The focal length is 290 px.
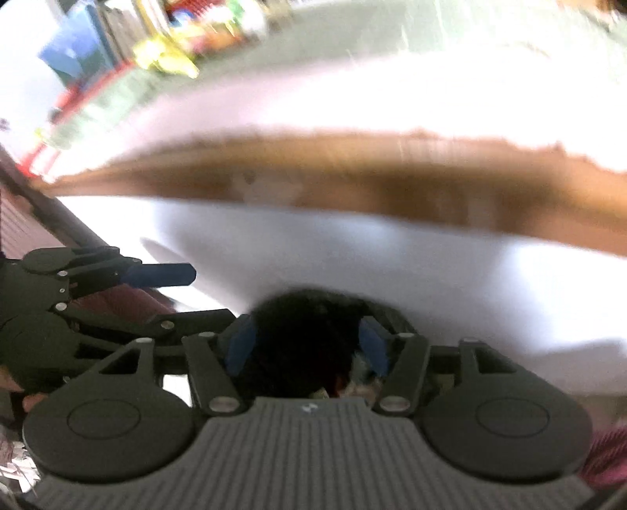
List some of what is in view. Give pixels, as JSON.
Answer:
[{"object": "dark mass", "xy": [306, 334]}]

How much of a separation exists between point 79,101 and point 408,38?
0.517 m

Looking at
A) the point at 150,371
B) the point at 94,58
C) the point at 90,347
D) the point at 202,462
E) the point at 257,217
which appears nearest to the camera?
the point at 202,462

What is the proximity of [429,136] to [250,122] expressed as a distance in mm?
87

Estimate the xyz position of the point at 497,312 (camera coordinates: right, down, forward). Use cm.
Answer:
(17.7, 5.9, 23.0)

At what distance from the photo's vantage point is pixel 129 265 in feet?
0.585

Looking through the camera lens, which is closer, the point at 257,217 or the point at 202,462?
the point at 202,462

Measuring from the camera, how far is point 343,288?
1.009ft

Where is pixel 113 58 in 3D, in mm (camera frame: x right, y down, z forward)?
(-415, -404, 410)

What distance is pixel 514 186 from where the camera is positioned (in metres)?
0.091

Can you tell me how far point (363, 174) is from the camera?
0.120 m

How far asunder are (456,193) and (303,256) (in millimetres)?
187

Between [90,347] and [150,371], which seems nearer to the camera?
[150,371]

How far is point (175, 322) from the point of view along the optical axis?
0.454ft

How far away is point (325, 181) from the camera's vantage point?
0.443 feet

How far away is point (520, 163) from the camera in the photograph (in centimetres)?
8.4

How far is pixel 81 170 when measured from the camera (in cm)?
22.4

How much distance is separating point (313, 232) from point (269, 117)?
0.120 metres
